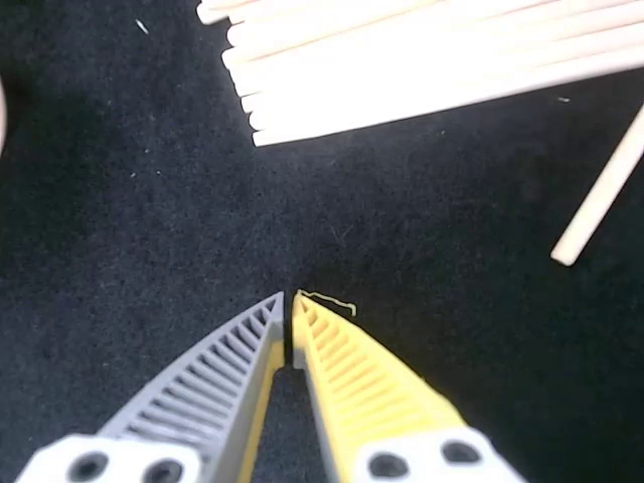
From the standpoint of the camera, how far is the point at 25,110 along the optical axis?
0.473ft

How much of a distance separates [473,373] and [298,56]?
0.100m

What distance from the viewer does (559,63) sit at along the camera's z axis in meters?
0.122

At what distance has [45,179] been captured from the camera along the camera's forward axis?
0.142 m

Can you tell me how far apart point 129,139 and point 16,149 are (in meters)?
0.038

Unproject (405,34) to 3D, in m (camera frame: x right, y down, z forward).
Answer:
(0.026, -0.054, 0.124)

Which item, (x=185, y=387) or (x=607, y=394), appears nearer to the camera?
(x=185, y=387)

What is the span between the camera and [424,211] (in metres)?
0.127

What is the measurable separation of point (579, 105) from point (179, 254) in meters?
0.119

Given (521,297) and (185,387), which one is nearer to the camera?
(185,387)

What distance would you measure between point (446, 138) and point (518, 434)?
0.268 feet

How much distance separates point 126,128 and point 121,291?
1.94 inches

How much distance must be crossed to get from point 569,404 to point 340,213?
0.258 feet

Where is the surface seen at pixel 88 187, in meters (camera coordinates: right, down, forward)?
(-0.068, -0.015, 0.141)

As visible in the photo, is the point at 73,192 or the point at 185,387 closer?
the point at 185,387

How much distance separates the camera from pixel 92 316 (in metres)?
0.139

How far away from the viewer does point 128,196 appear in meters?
0.139

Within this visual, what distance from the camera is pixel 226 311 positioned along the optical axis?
133 millimetres

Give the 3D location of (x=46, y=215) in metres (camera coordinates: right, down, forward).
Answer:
(-0.081, -0.006, 0.142)

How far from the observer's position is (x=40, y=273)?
14.1 cm

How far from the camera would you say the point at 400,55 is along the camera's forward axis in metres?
0.125
